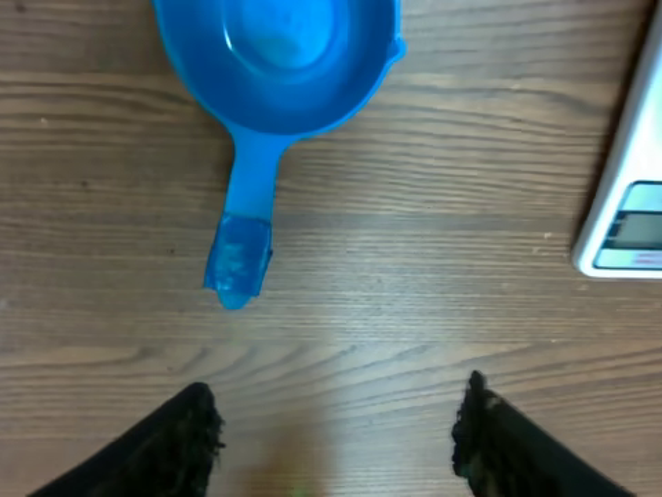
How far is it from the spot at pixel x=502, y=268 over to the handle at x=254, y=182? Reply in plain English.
From the spot at pixel x=502, y=268 to the handle at x=254, y=182 it is 6.2 inches.
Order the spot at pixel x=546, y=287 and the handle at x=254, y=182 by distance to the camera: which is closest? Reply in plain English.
Of the two, the spot at pixel x=546, y=287 and the handle at x=254, y=182, the one nearest the camera is the handle at x=254, y=182.
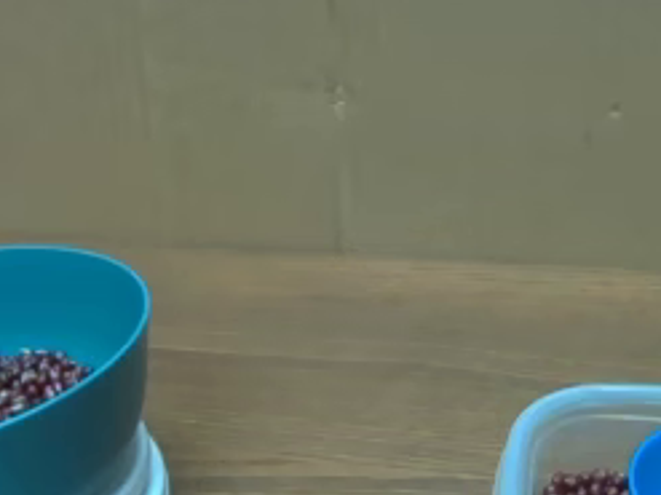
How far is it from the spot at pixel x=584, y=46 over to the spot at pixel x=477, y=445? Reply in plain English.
From the spot at pixel x=584, y=46 to the spot at pixel x=477, y=445 it is 11.0 inches.
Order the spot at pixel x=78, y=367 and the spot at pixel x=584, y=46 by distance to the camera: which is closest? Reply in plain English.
Of the two, the spot at pixel x=78, y=367 and the spot at pixel x=584, y=46, the one nearest the camera is the spot at pixel x=78, y=367.
